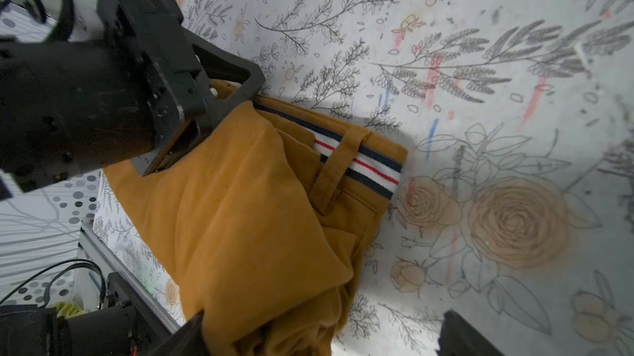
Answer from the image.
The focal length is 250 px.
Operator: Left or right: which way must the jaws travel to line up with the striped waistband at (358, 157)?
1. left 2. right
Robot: 2.
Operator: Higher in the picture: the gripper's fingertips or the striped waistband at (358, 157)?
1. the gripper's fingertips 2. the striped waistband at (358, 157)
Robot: 2.
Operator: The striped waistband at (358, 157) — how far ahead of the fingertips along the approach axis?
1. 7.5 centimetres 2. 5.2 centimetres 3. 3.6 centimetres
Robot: 1.
